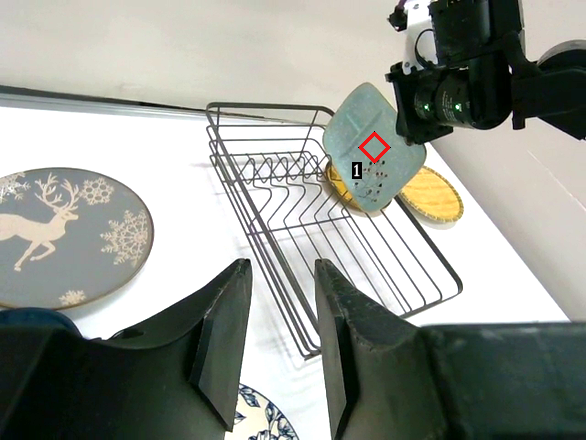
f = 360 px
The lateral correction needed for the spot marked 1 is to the right.
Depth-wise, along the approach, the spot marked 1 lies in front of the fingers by 13.2 inches.
